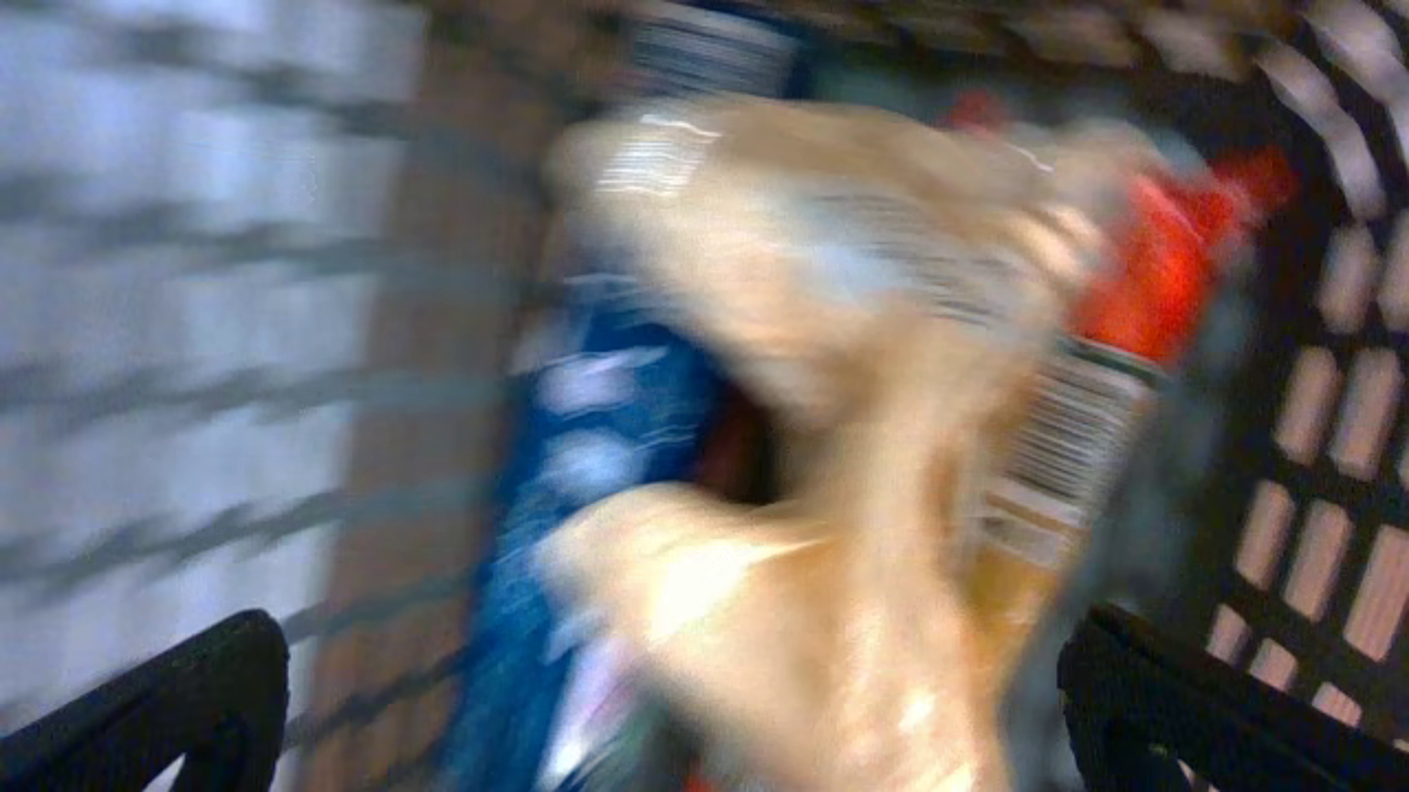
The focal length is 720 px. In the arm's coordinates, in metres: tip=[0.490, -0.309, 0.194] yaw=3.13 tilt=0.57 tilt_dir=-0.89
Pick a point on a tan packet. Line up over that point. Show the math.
Tan packet: pixel (883, 441)
Going straight down, the gripper lands at: (838, 526)
Offset right in the image ≈ 0.011 m
Offset up in the image ≈ 0.021 m
Image right, in the arm's axes = (cos(yaw), sin(yaw)) = (cos(3.13), sin(3.13)) = (-1.000, 0.012)
Image up, in the arm's axes = (-sin(yaw), cos(yaw)) = (-0.012, -1.000)
Move = offset right * image right + offset up * image up = 0.011 * (-1.000, 0.012) + 0.021 * (-0.012, -1.000) = (-0.011, -0.021) m
New position = tip + move = (0.490, -0.309) + (-0.011, -0.021) = (0.479, -0.330) m
Length of the move = sqrt((-0.011)^2 + (-0.021)^2) = 0.024 m
Already lined up (within 0.02 m)? 0.024 >= 0.02, so no
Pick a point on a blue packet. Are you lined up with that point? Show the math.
Blue packet: pixel (595, 441)
Going straight down, the gripper lands at: (838, 526)
Offset right in the image ≈ -0.071 m
Offset up in the image ≈ 0.018 m
Image right, in the arm's axes = (cos(yaw), sin(yaw)) = (cos(3.13), sin(3.13)) = (-1.000, 0.012)
Image up, in the arm's axes = (-sin(yaw), cos(yaw)) = (-0.012, -1.000)
Move = offset right * image right + offset up * image up = -0.071 * (-1.000, 0.012) + 0.018 * (-0.012, -1.000) = (0.071, -0.019) m
New position = tip + move = (0.490, -0.309) + (0.071, -0.019) = (0.561, -0.328) m
Length of the move = sqrt(0.071^2 + (-0.019)^2) = 0.073 m
Lined up (within 0.02 m)? 0.073 >= 0.02, so no
